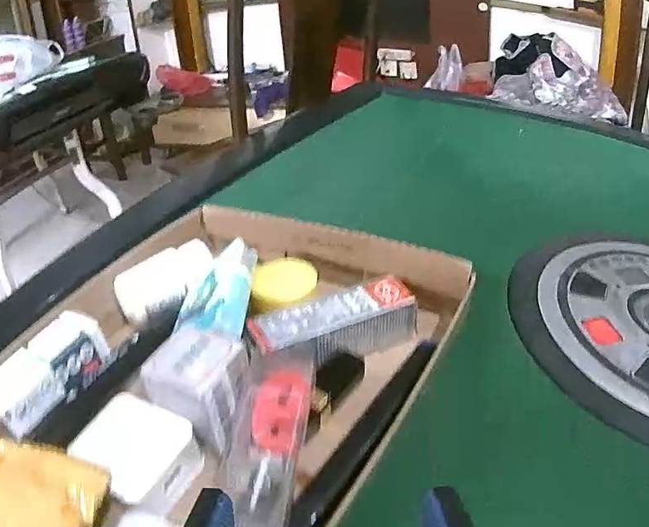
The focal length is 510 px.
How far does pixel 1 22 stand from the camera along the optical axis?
2343mm

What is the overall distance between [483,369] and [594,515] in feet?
0.336

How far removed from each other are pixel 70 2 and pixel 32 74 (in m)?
1.642

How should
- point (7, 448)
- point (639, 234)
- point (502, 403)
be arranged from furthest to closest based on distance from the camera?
point (639, 234)
point (502, 403)
point (7, 448)

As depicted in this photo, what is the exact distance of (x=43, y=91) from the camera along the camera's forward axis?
4.531 feet

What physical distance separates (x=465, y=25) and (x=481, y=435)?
2.165 metres

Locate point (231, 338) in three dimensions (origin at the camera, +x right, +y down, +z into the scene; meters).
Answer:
(-0.042, 0.033, 0.227)

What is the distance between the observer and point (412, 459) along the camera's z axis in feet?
0.729

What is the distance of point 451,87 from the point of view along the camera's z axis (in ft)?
5.950

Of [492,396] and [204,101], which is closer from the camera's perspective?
[492,396]

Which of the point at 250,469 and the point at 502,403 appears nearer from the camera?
the point at 250,469

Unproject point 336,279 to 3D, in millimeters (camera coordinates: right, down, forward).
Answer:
(8, 10, 326)

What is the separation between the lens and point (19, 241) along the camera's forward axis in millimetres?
2089

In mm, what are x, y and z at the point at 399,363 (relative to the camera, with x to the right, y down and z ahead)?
(40, 52, 267)

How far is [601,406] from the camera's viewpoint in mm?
236

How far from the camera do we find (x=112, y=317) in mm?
312

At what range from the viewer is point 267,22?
248.1cm

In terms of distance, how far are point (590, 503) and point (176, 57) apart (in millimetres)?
3004

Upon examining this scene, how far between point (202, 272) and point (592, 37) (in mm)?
2099

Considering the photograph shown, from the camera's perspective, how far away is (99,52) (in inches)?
109.87

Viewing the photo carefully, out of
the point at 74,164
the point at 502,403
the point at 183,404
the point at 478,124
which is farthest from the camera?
the point at 74,164

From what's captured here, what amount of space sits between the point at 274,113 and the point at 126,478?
2195mm
